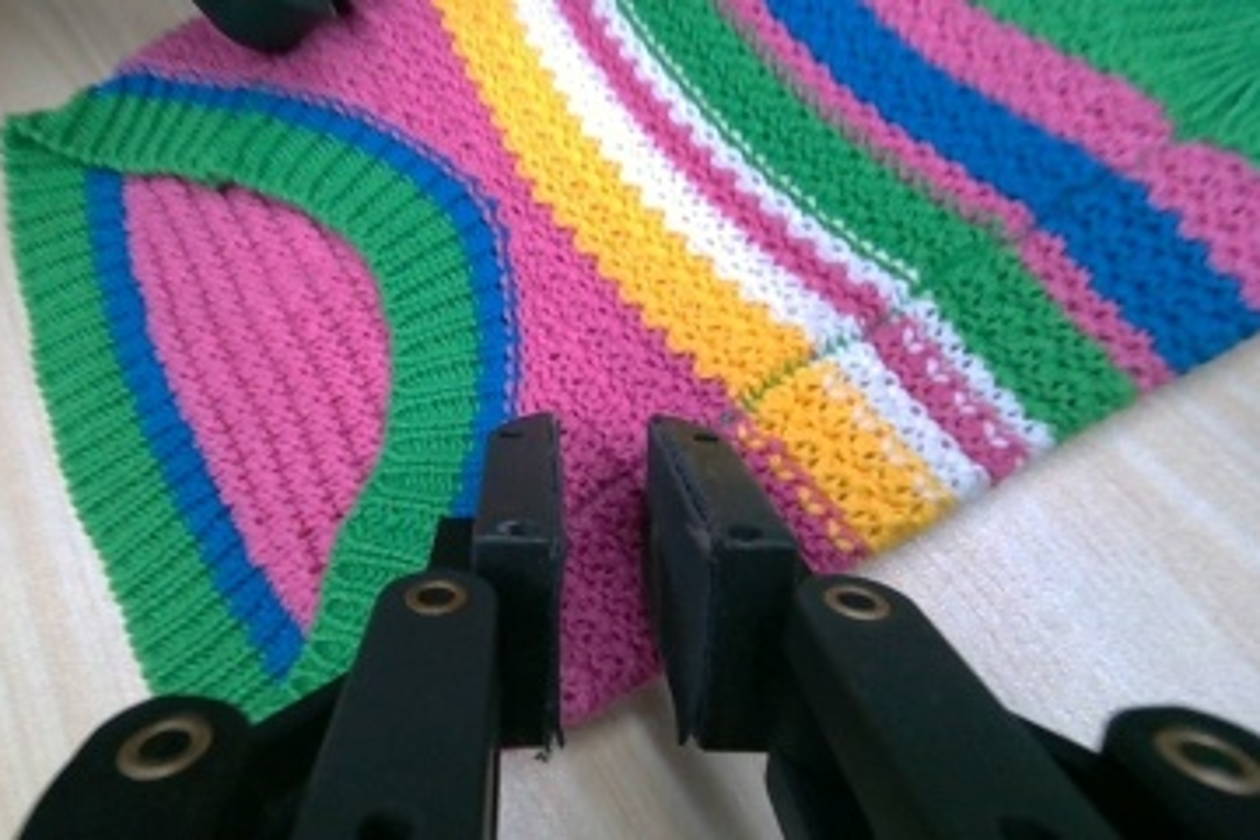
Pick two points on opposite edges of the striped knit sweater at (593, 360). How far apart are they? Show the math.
Physical size ≈ 18.4 cm
Edges: (36, 360), (1209, 360)
Size in pixels = 1209 − 36 = 1173 px
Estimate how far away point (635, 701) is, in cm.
9.7
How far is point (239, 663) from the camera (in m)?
0.099
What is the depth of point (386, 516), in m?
0.102
